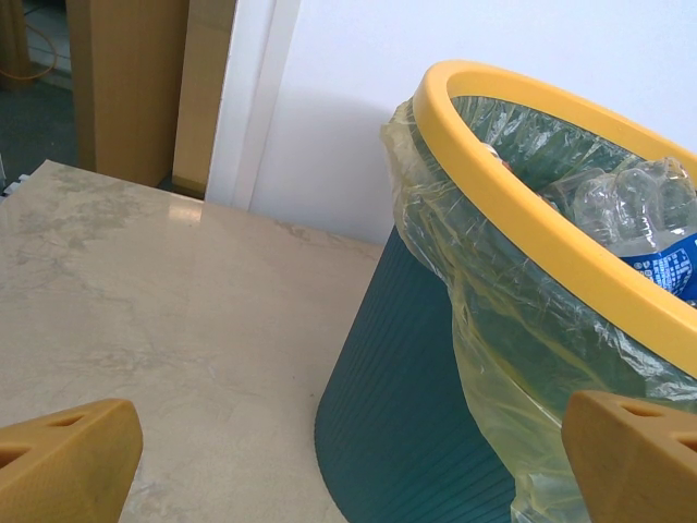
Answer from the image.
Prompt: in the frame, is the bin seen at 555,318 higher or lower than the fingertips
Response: Higher.

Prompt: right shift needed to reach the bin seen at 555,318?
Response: Yes.

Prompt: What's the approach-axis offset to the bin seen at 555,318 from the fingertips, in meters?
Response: 0.045

